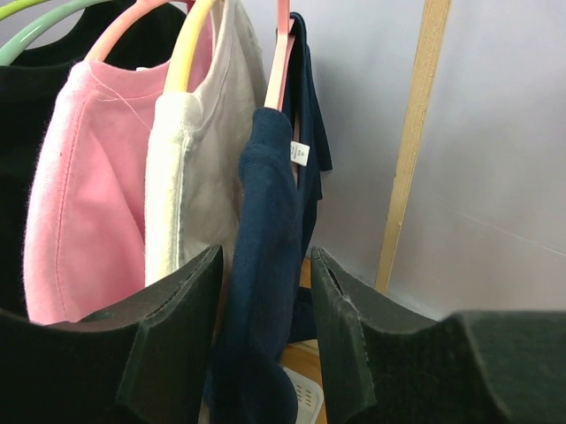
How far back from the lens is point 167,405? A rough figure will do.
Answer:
3 in
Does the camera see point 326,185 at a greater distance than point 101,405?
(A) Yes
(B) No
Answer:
A
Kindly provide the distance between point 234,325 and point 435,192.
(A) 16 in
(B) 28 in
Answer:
A
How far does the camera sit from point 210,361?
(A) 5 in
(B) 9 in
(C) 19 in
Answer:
A
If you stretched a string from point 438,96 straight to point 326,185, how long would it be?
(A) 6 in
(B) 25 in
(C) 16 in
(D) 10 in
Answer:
D
